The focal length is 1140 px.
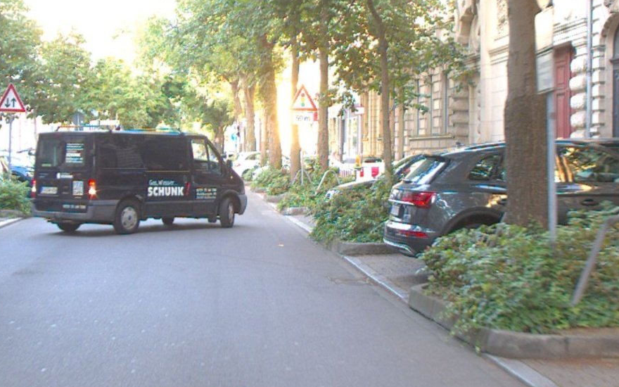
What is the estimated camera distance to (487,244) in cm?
1112

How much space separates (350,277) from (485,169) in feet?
8.45

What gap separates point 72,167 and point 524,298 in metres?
14.2

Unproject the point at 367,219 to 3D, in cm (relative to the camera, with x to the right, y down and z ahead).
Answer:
(94, 40, 1880)

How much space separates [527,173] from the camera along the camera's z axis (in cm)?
1137

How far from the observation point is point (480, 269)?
36.4ft

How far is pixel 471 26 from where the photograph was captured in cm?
3737

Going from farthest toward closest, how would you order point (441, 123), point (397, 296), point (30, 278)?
point (441, 123) → point (30, 278) → point (397, 296)

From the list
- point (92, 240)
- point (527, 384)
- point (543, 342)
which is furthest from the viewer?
point (92, 240)

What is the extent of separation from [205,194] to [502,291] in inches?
573

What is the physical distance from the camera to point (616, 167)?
15457 mm

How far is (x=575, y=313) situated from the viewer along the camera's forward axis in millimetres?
9433

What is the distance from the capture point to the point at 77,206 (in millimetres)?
21617

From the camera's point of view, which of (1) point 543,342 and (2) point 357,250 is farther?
(2) point 357,250

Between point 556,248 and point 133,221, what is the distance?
1340cm

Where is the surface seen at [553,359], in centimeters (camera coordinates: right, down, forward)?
(185, 121, 891)

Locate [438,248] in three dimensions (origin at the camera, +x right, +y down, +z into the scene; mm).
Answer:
(1307, 529, 11733)

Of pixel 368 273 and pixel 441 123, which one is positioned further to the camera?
pixel 441 123

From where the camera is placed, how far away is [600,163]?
15369 millimetres

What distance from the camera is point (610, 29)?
82.0 feet

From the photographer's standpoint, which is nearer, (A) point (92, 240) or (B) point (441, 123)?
(A) point (92, 240)

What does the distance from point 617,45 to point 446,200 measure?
12.9 meters

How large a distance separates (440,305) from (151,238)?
1086 cm
